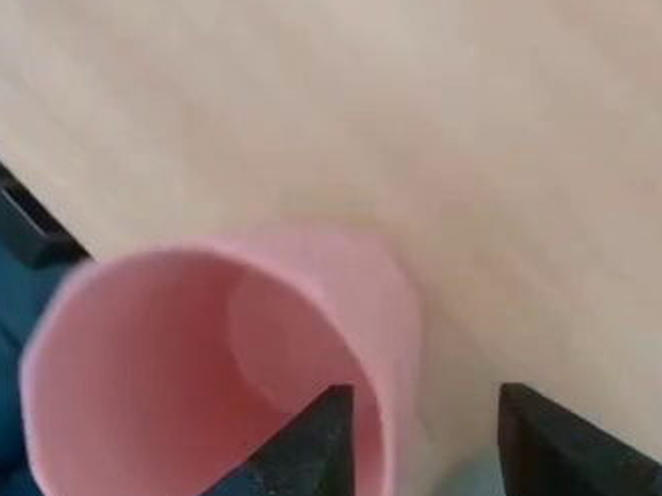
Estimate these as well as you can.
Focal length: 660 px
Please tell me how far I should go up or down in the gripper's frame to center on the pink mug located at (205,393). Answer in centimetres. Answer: down by 4.7 centimeters
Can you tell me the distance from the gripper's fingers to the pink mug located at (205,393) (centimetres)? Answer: around 12.1 centimeters
